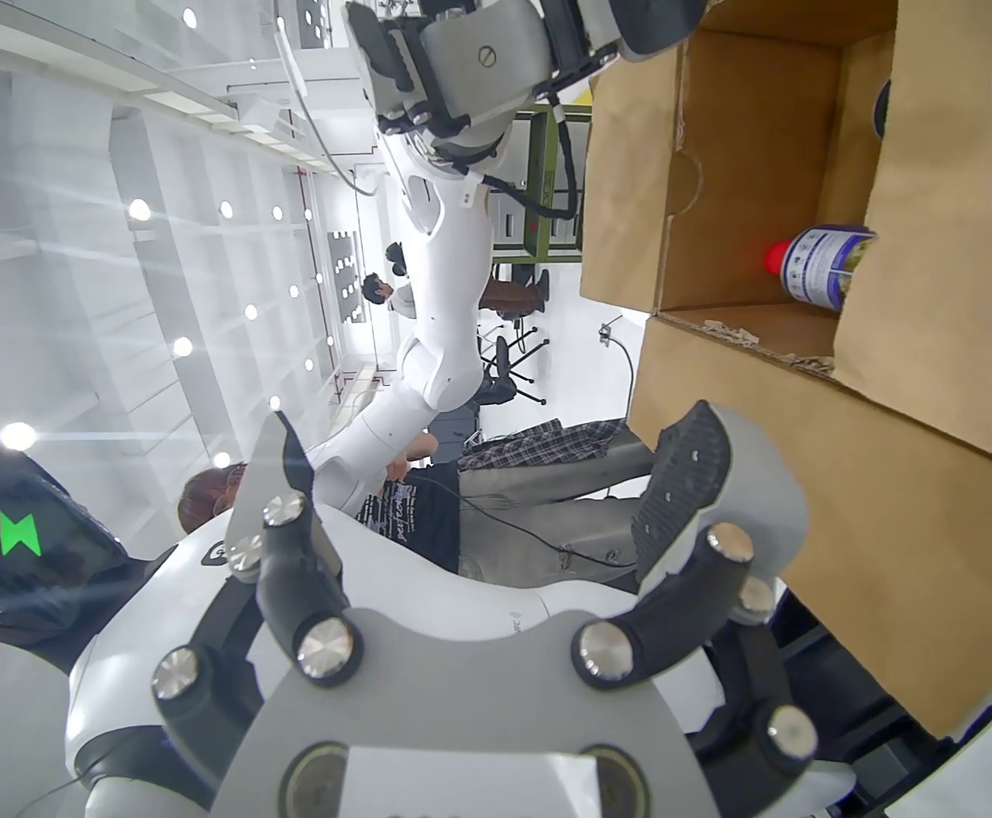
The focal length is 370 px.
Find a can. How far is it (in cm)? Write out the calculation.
Pixel: (822, 264)
Endpoints: (795, 300), (829, 225)
Apparent size = √((829 − 795)² + (300 − 225)²) = 82 px
Physical size ≈ 6.0 cm
Depth = focal length × physical size ÷ apparent size = 370 × 6.0 ÷ 82 = 27.1 cm
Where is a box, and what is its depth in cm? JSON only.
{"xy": [736, 193], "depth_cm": 30.9}
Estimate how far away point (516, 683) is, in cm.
5.3
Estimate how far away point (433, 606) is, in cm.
38.5
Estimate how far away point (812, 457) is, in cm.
19.2
